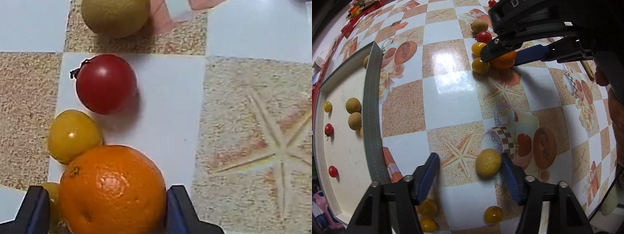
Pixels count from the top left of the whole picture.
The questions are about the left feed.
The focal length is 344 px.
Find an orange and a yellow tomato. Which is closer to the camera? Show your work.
Orange: pixel (112, 199), depth ~ 10.5 cm
Yellow tomato: pixel (73, 135), depth ~ 12.8 cm
Compare the depths: 10.5 < 12.8
Closer to the camera: orange
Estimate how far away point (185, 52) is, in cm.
13.1
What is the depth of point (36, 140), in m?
0.15
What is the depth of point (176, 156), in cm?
12.8
